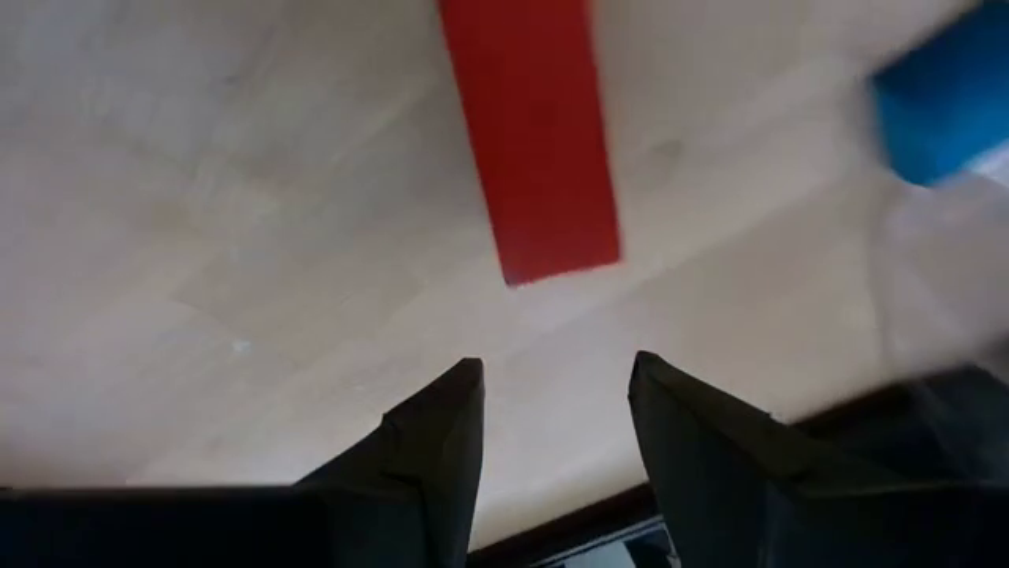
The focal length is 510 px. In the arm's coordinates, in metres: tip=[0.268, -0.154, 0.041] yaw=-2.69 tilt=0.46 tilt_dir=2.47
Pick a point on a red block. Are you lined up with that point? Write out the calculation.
Red block: pixel (528, 134)
Going straight down, the gripper lands at: (511, 231)
Offset right in the image ≈ 0.000 m
Offset up in the image ≈ 0.038 m
Image right, in the arm's axes = (cos(yaw), sin(yaw)) = (cos(-2.69), sin(-2.69)) = (-0.900, -0.436)
Image up, in the arm's axes = (-sin(yaw), cos(yaw)) = (0.436, -0.900)
Move = offset right × image right + offset up × image up = 0.000 × (-0.900, -0.436) + 0.038 × (0.436, -0.900) = (0.017, -0.034) m
Goal = tip + move = (0.268, -0.154) + (0.017, -0.034) = (0.285, -0.188) m
Distance to move = √(0.017² + (-0.034)²) = 0.038 m
Lined up (within 0.02 m)? 0.038 ≥ 0.02, so no
